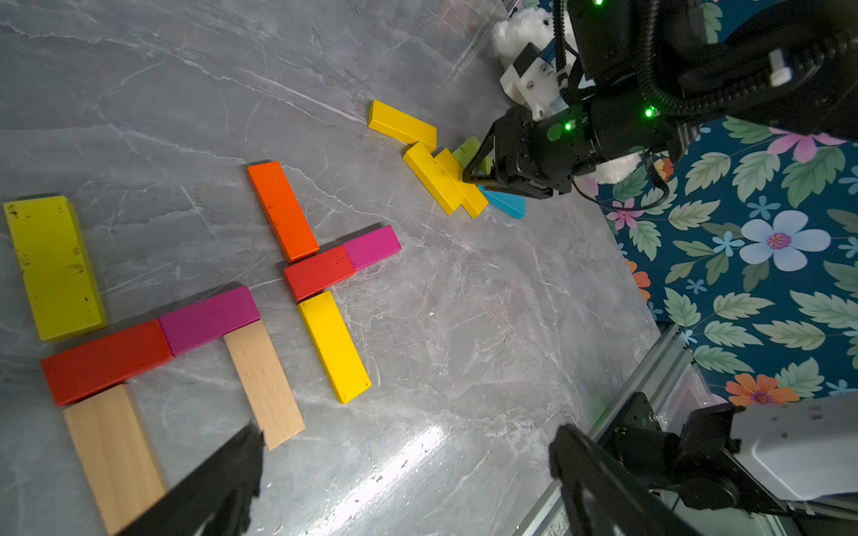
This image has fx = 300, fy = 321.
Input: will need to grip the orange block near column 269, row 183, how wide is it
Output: 3.0 centimetres
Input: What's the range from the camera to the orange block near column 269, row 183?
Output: 27.8 centimetres
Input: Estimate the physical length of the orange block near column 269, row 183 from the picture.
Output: 9.2 centimetres
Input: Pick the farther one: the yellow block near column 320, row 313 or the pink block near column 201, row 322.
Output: the yellow block
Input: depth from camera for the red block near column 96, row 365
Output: 19.3 centimetres
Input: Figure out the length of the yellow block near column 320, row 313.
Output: 9.1 centimetres
